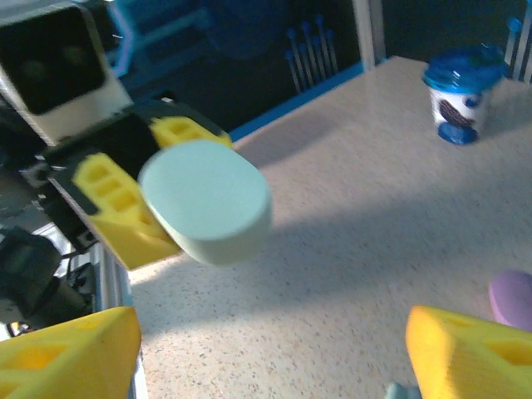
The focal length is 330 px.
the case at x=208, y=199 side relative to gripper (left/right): Left
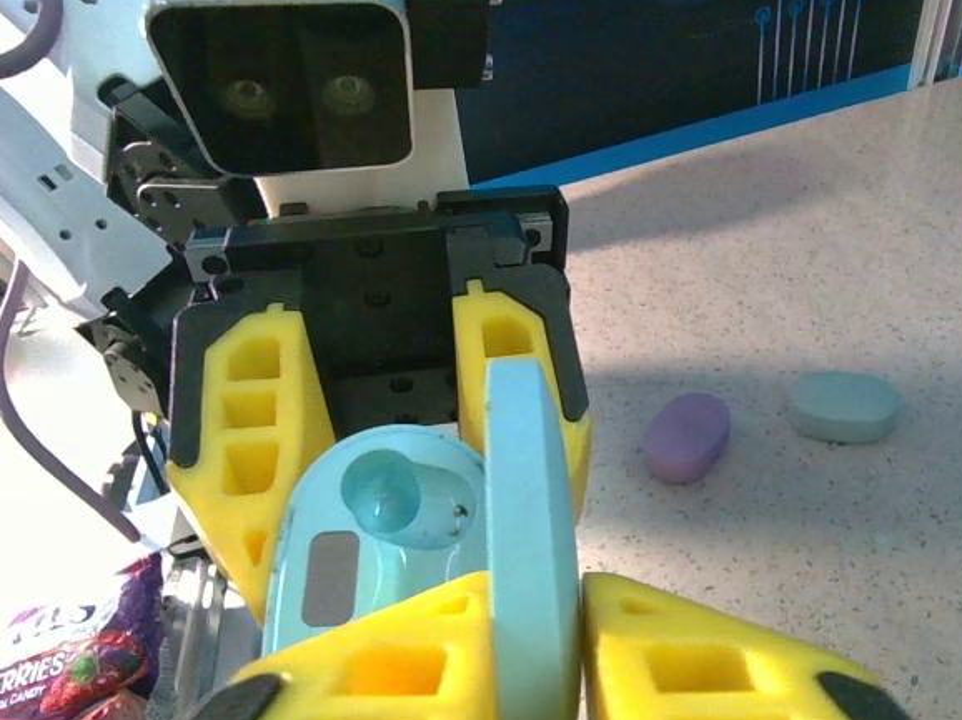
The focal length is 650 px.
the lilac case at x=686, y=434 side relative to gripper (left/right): Right
